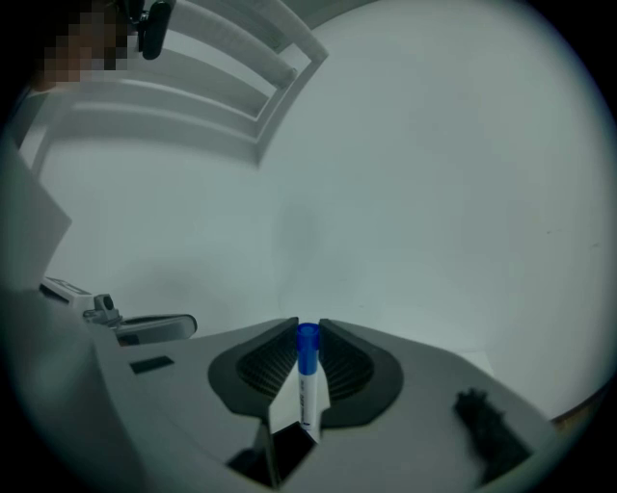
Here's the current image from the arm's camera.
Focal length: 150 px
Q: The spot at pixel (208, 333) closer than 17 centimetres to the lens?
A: No
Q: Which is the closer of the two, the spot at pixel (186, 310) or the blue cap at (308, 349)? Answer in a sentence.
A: Between the spot at pixel (186, 310) and the blue cap at (308, 349), the one closer to the camera is the blue cap at (308, 349).
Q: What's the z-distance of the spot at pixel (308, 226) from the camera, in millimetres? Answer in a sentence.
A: In camera coordinates, the spot at pixel (308, 226) has a depth of 540 millimetres.
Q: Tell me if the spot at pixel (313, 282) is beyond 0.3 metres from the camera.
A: Yes
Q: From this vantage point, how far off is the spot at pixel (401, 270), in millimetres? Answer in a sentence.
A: From where the picture was taken, the spot at pixel (401, 270) is about 361 millimetres away.
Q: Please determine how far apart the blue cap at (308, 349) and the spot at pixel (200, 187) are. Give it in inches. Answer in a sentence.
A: Taking depth into account, the blue cap at (308, 349) and the spot at pixel (200, 187) are 25.6 inches apart.
